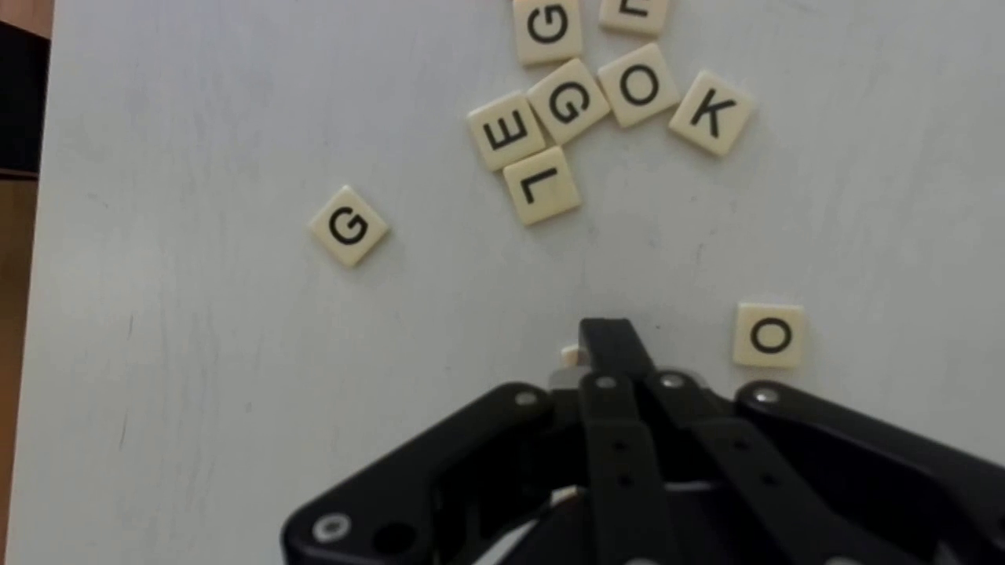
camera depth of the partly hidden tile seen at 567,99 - 6.5 inches
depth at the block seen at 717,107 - 6.4 inches
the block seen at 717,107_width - 0.7 inches
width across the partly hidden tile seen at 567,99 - 0.7 inches
